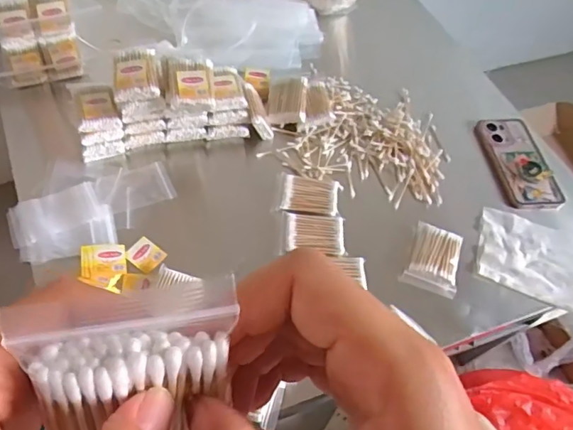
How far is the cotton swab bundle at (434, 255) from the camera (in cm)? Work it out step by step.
Edge pixels: (445, 230), (425, 289)
Real span parallel to the image plane ≈ 8.3 cm
Apparent span = sqrt((445 - 425)^2 + (289 - 230)^2) = 62 px
Focal length ≈ 510 px
Depth = focal length * real span / apparent span = 510 * 8.3 / 62 = 68.3 cm
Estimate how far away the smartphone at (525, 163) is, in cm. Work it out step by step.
Edge pixels: (494, 119), (540, 208)
Real span parallel to the image plane ≈ 15.0 cm
Apparent span = sqrt((540 - 494)^2 + (208 - 119)^2) = 100 px
Depth = focal length * real span / apparent span = 510 * 15.0 / 100 = 76.5 cm
